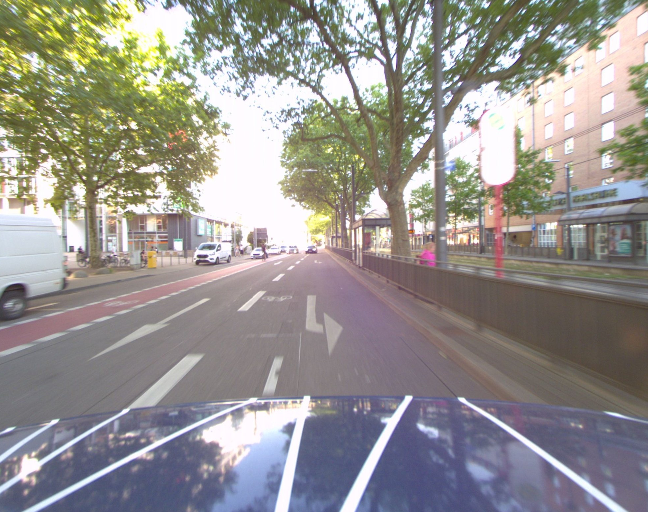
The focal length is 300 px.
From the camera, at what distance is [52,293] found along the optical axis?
25.9 feet

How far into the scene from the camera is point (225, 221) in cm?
6533

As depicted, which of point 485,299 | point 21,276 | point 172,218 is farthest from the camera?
point 172,218

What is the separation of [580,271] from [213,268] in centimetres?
2319

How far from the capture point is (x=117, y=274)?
1846 centimetres

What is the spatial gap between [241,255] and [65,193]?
20.8 meters

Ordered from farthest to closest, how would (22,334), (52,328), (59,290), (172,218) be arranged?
(172,218) → (59,290) → (52,328) → (22,334)

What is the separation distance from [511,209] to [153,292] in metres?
29.3

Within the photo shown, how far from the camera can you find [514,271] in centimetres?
1762

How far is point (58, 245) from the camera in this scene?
808cm

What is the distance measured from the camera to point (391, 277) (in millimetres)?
9534

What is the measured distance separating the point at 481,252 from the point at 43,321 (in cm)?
3384

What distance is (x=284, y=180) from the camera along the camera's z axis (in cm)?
3236

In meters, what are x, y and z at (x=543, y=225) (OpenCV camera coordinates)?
(27.99, -3.96, 40.27)

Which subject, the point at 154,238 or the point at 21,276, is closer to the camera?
the point at 21,276

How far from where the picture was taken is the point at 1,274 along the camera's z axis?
649 cm

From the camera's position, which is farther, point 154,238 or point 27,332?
point 154,238

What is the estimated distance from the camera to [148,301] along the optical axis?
9422mm

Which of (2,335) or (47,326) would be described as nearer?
(2,335)

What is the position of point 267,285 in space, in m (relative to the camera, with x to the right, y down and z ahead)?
(-2.43, 1.21, 12.58)

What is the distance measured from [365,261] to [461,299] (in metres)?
9.63

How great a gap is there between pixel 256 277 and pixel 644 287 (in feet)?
51.4

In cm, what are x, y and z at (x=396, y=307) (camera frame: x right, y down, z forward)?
(169, 121, 736)
